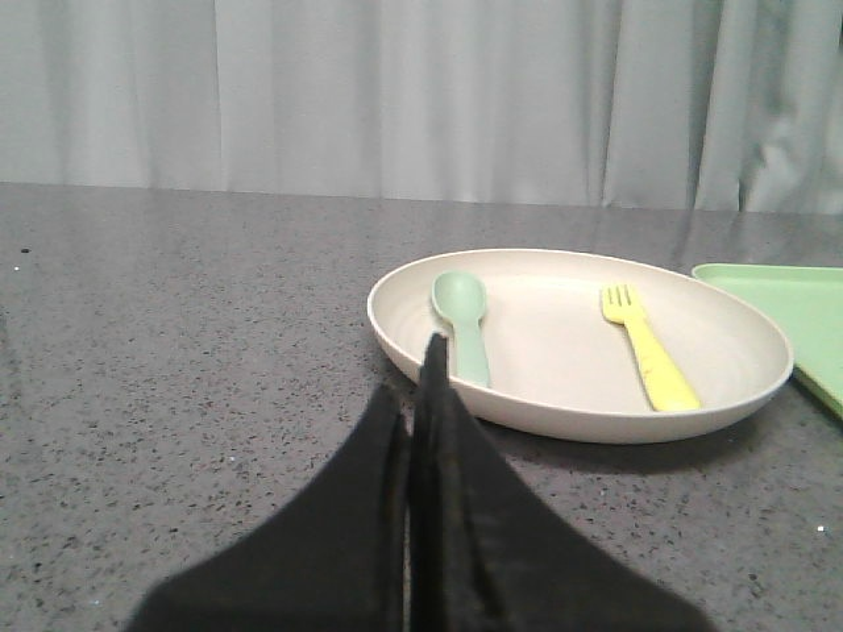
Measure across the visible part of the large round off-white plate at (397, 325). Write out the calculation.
Real size: about 20.3 cm
Edges: (368, 314), (787, 379)
Size in pixels = sqrt((787 - 368)^2 + (379 - 314)^2) = 424 px
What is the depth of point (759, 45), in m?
0.709
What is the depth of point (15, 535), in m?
0.226
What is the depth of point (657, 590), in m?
0.061
